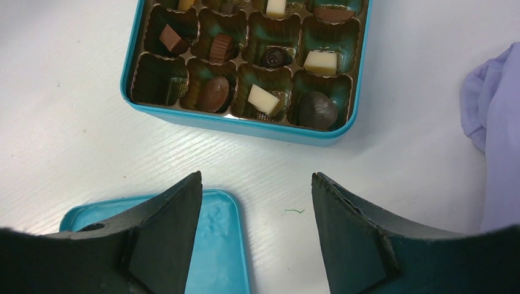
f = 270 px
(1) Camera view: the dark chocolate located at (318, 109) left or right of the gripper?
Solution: Right.
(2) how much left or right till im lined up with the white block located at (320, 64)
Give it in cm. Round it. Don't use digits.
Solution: Five centimetres right.
